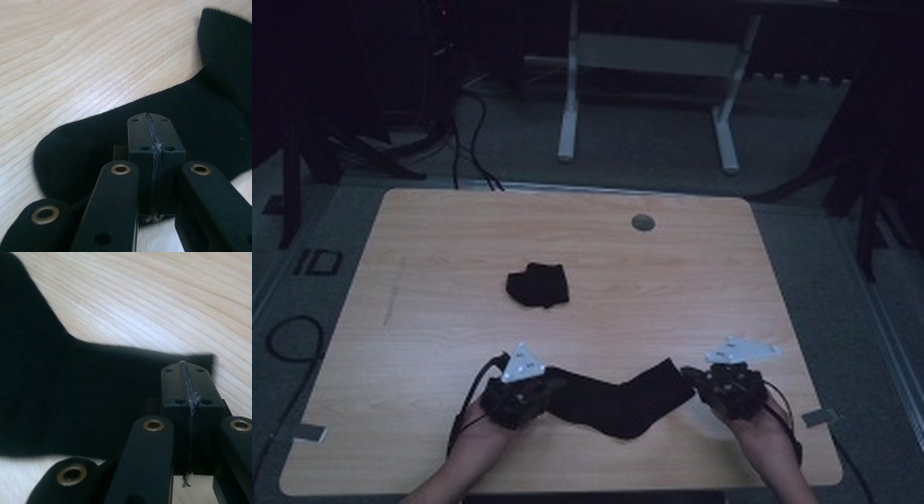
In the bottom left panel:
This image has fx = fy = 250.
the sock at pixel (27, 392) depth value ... 169 mm
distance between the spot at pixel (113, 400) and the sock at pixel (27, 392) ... 56 mm
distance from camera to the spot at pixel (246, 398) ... 152 mm
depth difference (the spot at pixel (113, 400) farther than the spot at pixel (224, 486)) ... 89 mm
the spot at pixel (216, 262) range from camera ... 205 mm
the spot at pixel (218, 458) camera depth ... 74 mm
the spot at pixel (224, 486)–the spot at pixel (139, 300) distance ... 159 mm
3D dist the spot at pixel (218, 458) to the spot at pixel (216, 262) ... 185 mm
